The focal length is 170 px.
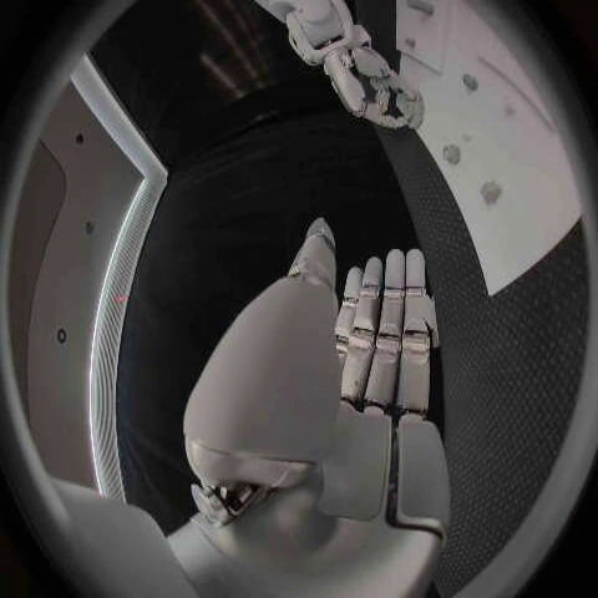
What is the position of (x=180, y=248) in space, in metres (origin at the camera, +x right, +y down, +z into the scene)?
(-0.812, -0.273, 0.935)

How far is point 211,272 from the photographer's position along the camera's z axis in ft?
2.67

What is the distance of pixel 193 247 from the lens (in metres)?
0.90

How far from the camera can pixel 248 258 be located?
77.8 cm

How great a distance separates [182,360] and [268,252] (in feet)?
2.05

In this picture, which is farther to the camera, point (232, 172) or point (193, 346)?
point (232, 172)

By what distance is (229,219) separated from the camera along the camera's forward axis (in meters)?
0.89

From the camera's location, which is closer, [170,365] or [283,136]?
[170,365]

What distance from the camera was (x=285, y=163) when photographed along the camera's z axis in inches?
35.55

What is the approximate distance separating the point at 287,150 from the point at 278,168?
16.1cm

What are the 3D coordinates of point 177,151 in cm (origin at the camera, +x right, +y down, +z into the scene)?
(-119.5, -114.4, 111.6)

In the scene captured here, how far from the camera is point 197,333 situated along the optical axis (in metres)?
0.74

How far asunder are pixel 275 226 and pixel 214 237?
0.39m

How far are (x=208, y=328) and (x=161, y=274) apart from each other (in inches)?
23.74

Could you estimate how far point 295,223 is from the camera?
0.76 meters

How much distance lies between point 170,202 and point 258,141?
911 millimetres

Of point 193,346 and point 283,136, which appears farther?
point 283,136

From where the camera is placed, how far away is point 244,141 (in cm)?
110.8

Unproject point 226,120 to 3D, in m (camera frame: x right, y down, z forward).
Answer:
(-0.627, -1.193, 1.011)

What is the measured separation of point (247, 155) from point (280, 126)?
0.33m

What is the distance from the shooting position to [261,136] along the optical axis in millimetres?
1074
